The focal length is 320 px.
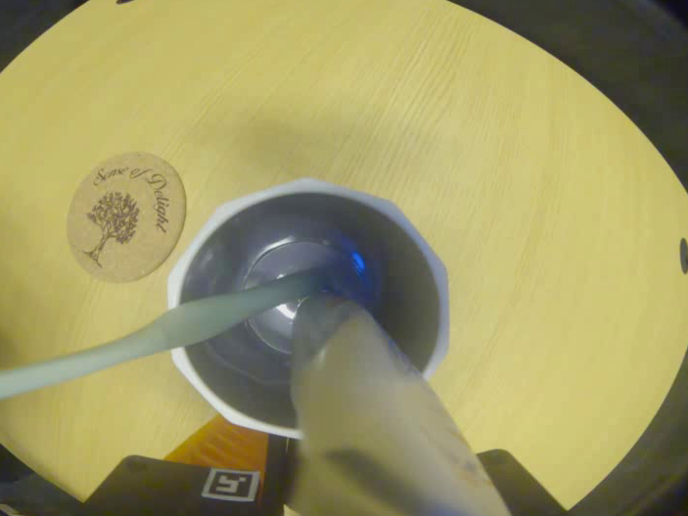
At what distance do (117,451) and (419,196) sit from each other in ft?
1.00

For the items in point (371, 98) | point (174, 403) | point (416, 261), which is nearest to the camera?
point (416, 261)

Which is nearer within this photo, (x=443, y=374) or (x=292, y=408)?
(x=292, y=408)

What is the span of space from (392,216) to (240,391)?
7.7 cm

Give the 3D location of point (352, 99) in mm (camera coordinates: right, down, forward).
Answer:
(9, -126, 195)

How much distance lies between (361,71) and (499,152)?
0.407 ft

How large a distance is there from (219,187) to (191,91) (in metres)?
0.10

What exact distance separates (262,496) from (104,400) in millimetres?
184

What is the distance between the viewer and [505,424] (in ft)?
0.60

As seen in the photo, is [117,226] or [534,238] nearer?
[117,226]

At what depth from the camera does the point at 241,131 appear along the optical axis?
0.599ft

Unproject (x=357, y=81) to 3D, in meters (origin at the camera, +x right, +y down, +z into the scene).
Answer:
(0.014, -0.147, 0.198)

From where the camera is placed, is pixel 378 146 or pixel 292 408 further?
pixel 378 146

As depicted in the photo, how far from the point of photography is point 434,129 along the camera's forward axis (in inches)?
7.87

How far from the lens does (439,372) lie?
18.1cm

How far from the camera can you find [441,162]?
0.646ft

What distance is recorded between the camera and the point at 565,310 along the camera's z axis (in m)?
0.20

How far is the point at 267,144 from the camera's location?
0.18 meters

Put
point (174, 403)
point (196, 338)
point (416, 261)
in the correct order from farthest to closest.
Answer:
point (174, 403) > point (416, 261) > point (196, 338)

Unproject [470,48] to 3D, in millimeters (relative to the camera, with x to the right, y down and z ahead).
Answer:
(130, -229, 222)

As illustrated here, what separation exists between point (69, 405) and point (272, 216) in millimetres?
235

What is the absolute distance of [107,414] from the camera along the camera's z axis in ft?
0.48

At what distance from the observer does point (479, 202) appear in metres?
0.20
